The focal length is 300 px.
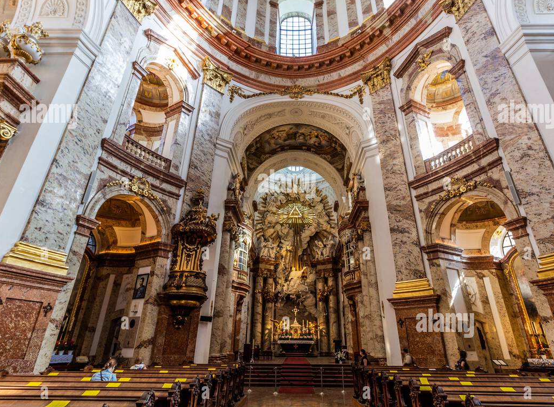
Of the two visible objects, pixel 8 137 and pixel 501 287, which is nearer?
pixel 8 137

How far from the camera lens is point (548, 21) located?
7243 mm

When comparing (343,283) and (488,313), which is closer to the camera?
(488,313)

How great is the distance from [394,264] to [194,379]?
22.8 ft

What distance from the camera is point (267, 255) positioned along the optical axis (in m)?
20.0

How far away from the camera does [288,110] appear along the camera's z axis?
1409 cm

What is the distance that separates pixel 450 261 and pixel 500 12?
6.87m

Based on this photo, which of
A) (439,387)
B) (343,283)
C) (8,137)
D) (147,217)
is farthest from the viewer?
(343,283)

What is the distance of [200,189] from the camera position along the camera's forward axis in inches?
388

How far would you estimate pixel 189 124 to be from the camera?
35.4 ft

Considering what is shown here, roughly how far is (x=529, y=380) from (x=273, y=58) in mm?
14075

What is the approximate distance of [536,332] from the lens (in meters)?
9.78

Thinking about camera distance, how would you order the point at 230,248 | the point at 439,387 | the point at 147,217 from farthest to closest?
1. the point at 230,248
2. the point at 147,217
3. the point at 439,387

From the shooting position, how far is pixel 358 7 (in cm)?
1419

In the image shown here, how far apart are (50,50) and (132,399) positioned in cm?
806

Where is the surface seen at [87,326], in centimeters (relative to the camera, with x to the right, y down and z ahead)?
(-617, 403, 992)

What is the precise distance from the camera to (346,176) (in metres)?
15.6

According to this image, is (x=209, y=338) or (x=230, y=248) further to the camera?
(x=230, y=248)

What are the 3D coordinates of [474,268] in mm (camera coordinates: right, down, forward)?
(7412, 2467, 10927)

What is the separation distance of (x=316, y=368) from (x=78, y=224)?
952cm

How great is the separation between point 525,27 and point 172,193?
10289mm

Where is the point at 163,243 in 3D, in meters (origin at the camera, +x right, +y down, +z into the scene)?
(-3.22, 1.16, 8.66)

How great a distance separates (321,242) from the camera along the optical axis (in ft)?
66.4
